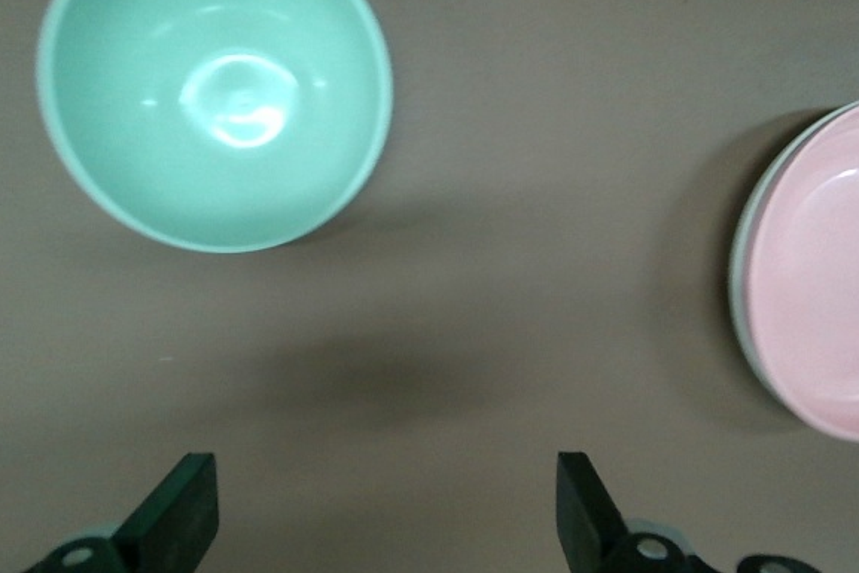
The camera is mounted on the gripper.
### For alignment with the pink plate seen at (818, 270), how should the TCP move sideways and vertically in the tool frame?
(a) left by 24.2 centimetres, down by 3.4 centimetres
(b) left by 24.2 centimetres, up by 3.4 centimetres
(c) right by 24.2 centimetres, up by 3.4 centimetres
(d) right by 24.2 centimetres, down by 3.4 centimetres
c

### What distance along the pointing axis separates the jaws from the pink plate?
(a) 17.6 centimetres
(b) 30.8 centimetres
a

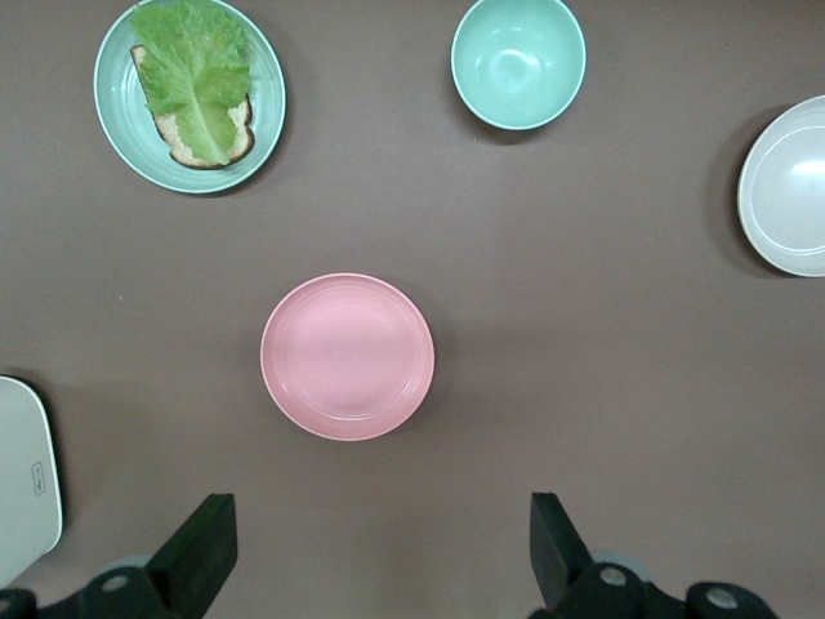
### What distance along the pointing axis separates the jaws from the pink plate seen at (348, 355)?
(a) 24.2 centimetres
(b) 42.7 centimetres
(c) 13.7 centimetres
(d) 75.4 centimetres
b

